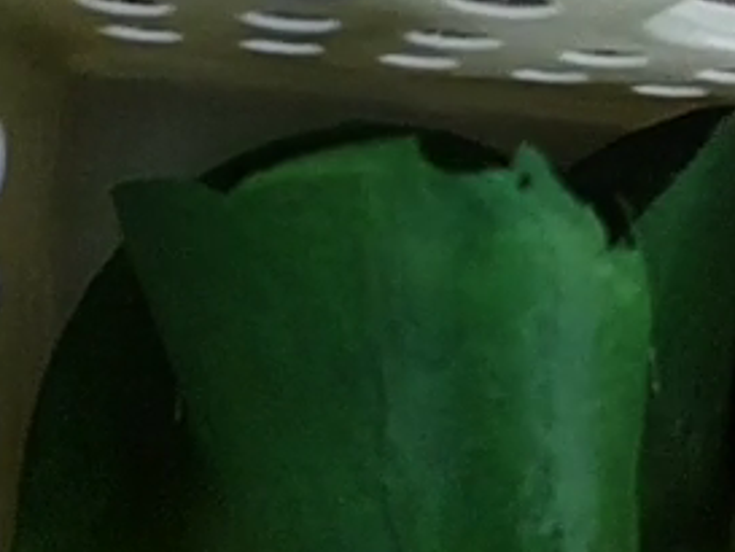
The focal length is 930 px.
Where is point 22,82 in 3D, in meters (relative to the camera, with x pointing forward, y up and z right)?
(0.095, 0.020, -0.038)

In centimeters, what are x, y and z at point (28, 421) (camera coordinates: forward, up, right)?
(11.0, -1.9, -4.2)

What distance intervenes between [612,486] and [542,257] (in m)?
0.02

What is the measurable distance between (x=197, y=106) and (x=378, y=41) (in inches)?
1.60

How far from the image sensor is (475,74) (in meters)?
0.09

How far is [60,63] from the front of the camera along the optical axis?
0.343ft

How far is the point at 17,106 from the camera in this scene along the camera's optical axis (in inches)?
3.74

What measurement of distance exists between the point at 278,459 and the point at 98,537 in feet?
0.18

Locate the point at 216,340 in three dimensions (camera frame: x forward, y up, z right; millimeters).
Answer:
(61, -4, -10)

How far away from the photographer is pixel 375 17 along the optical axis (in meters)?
0.07

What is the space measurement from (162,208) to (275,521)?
2.2 centimetres

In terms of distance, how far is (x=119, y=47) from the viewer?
9.3 cm

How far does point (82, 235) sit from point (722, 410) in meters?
0.08

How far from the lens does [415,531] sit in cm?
5.6

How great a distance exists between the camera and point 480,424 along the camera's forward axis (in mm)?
54

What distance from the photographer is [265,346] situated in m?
0.06

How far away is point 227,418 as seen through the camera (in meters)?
0.06
